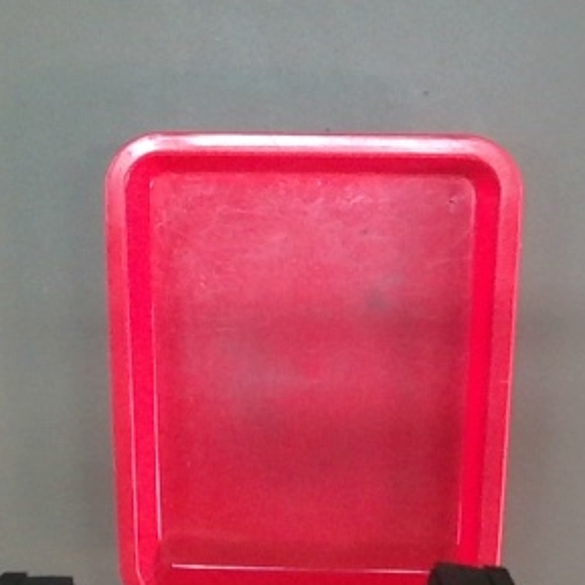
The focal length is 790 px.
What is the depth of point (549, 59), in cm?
50.4
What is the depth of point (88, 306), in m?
0.545
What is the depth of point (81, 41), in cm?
51.2
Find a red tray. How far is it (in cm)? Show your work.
Location: (314, 284)
Edges: (114, 374), (509, 378)
Apparent size = sqrt((509 - 114)**2 + (378 - 374)**2) = 395 px
Actual size ~ 26.2 cm
Depth = focal length * actual size / apparent size = 790 * 26.2 / 395 = 52.4 cm
